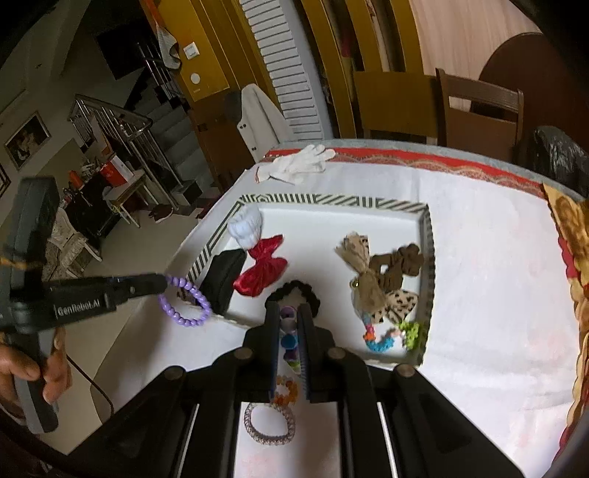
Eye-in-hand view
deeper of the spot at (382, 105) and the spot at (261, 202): The spot at (382, 105).
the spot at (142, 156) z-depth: 1851 mm.
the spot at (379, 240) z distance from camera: 305 mm.
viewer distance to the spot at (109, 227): 2589 mm.
